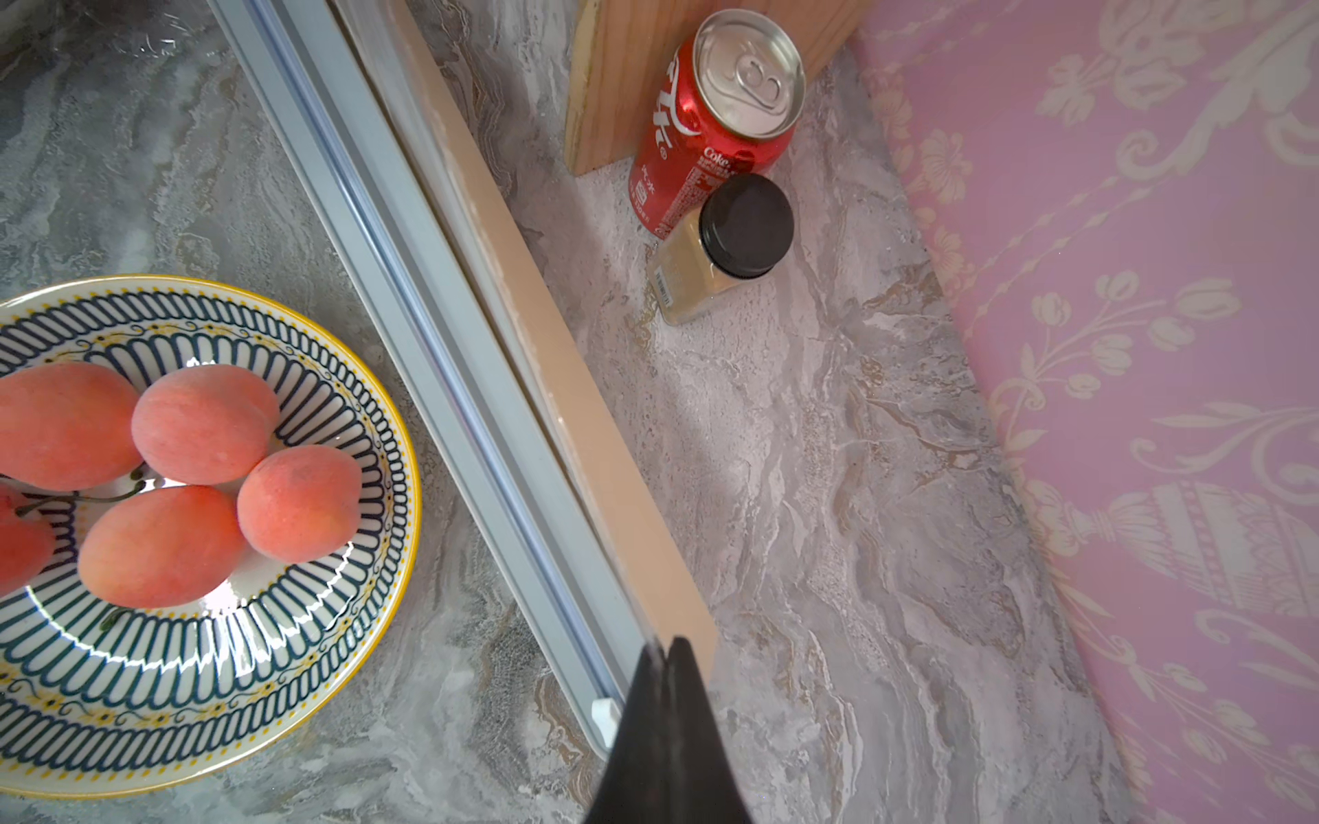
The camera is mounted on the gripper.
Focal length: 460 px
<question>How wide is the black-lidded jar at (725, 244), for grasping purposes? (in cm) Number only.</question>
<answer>4.3</answer>
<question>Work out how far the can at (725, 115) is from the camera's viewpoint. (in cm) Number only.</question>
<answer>20.1</answer>
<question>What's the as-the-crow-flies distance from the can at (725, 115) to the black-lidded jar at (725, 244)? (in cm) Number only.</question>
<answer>5.1</answer>
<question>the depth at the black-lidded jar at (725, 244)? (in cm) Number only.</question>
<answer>20.6</answer>
